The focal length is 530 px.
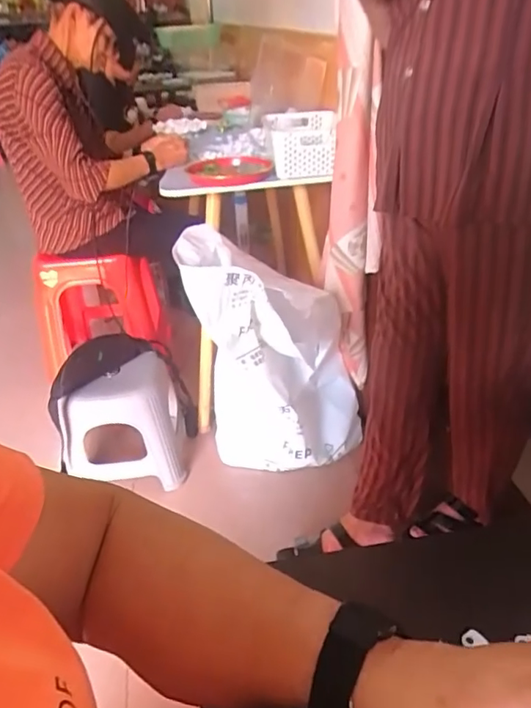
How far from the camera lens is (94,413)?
1.270m

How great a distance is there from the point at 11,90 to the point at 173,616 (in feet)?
4.457

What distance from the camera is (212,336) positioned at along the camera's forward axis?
4.129 ft

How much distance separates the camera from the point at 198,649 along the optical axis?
10.45 inches

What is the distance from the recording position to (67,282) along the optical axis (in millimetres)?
1625

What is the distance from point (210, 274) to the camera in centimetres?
118.7

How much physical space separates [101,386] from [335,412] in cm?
65.1

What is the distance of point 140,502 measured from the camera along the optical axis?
1.139ft

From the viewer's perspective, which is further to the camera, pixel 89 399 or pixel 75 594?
pixel 89 399

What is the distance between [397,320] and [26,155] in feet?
3.344

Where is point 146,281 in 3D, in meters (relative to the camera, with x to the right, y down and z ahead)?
(-0.385, -0.234, 1.702)

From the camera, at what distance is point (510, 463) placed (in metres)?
1.081

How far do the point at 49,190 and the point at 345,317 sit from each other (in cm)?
85.4

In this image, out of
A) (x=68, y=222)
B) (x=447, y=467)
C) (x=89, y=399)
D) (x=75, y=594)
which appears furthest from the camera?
(x=68, y=222)

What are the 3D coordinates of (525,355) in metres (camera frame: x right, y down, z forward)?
(0.466, 0.002, 0.943)

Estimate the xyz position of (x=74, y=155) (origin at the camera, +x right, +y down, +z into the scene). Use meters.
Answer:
(-0.454, -0.472, 1.251)

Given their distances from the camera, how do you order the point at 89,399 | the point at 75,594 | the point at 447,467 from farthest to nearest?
the point at 89,399 > the point at 447,467 > the point at 75,594

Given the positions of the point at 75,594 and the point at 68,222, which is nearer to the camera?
the point at 75,594

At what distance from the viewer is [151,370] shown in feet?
4.506

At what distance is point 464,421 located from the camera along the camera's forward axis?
1.057 m

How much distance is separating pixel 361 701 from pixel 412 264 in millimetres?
863

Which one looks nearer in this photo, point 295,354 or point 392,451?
point 392,451

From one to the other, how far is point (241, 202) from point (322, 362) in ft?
4.195
